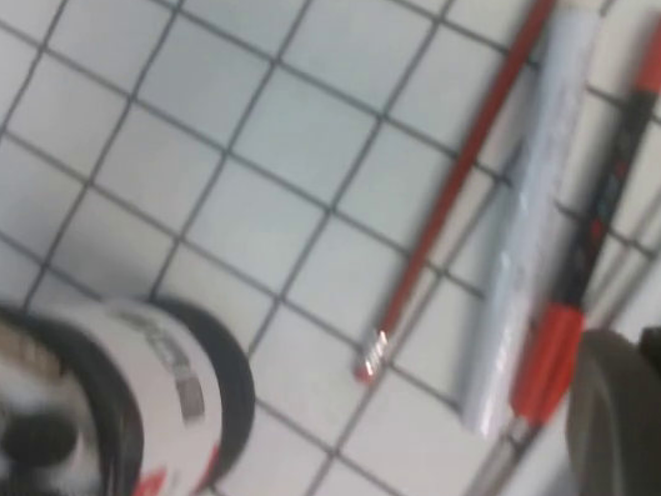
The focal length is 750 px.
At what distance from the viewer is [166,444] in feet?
0.732

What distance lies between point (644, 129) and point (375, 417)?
0.445 feet

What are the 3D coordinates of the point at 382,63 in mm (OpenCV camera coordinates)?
(19, -68, 277)

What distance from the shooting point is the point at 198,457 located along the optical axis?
0.794 ft

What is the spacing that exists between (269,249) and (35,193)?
0.360ft

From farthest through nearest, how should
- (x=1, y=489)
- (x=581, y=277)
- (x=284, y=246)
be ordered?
(x=284, y=246)
(x=581, y=277)
(x=1, y=489)

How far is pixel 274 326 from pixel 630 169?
13.9 cm

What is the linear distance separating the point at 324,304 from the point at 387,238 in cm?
3.5

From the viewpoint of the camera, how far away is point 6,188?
32.9cm

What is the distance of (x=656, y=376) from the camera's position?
98 mm

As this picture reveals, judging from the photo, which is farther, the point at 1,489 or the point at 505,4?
the point at 505,4

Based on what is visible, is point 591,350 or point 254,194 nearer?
point 591,350

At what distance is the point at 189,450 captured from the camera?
0.773 ft

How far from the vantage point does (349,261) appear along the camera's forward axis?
28.1 cm

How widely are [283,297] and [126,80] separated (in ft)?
0.366

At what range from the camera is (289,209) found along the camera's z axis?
0.949 ft

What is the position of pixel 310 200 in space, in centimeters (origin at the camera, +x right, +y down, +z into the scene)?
(-0.8, -1.8, 28.6)

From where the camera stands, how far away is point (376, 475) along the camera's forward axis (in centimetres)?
27.6

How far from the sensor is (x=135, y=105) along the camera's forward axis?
31.0 cm

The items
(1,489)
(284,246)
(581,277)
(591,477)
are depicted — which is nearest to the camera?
(591,477)

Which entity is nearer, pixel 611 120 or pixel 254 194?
pixel 611 120

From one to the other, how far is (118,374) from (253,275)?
3.51 inches

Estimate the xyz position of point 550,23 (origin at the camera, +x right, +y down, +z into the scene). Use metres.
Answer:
(0.075, -0.077, 0.259)
